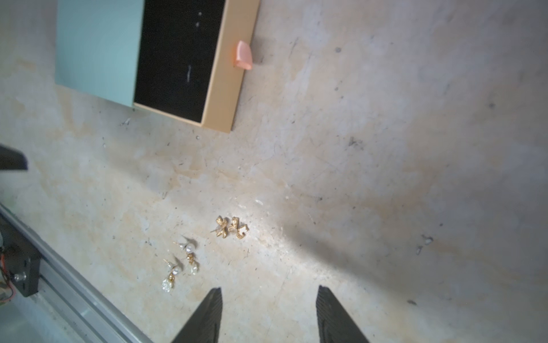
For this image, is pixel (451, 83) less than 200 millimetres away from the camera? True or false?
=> True
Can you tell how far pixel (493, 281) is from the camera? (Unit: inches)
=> Roughly 3.9 inches from the viewpoint.
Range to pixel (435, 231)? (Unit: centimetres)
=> 10.5 centimetres from the camera.
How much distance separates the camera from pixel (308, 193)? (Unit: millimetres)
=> Its depth is about 128 millimetres.
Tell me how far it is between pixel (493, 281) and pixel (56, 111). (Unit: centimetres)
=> Estimated: 40.5 centimetres.
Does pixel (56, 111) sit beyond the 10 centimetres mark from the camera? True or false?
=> True
